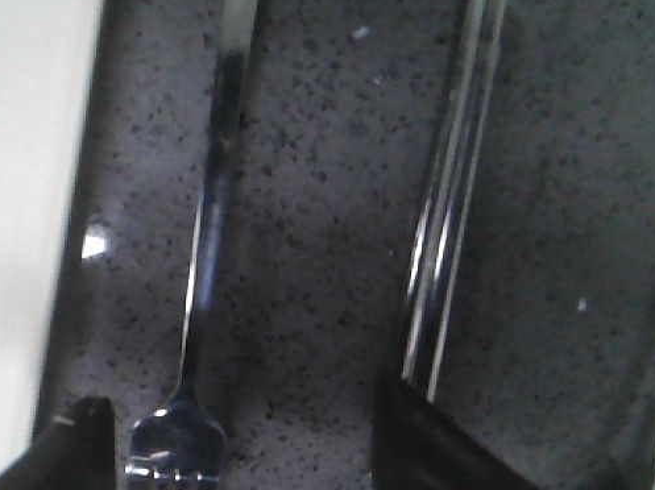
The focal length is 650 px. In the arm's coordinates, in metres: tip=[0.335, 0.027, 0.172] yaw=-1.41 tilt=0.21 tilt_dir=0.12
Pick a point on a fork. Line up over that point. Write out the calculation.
Fork: pixel (174, 469)
Where the gripper would land: (247, 351)
Offset right in the image ≈ -0.020 m
Offset up in the image ≈ -0.030 m
Image right, in the arm's axes = (cos(yaw), sin(yaw)) = (cos(-1.41), sin(-1.41)) = (0.160, -0.987)
Image up, in the arm's axes = (-sin(yaw), cos(yaw)) = (0.987, 0.160)
Move = offset right × image right + offset up × image up = -0.020 × (0.160, -0.987) + (-0.030) × (0.987, 0.160) = (-0.033, 0.015) m
Goal = tip + move = (0.335, 0.027) + (-0.033, 0.015) = (0.302, 0.042) m
Length of the move = √((-0.033)² + 0.015²) = 0.036 m
Lined up before moving (within 0.02 m)? 0.036 ≥ 0.02, so no
